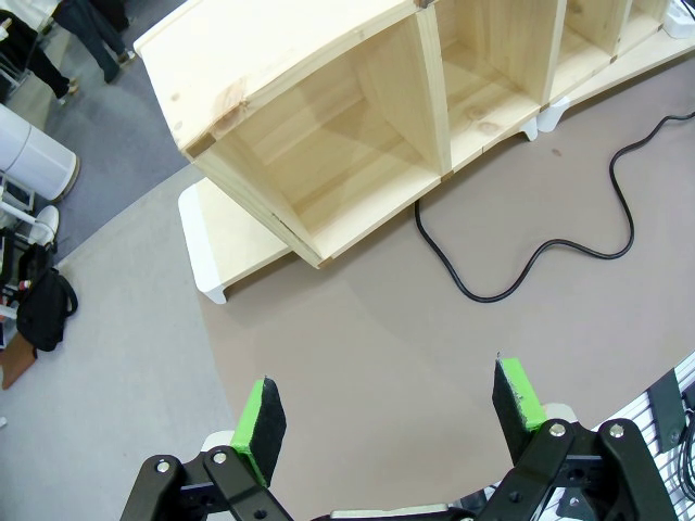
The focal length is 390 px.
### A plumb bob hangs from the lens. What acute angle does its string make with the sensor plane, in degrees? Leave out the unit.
67

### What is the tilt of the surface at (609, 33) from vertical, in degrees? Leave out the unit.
1

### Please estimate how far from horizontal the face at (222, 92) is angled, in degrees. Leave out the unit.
2

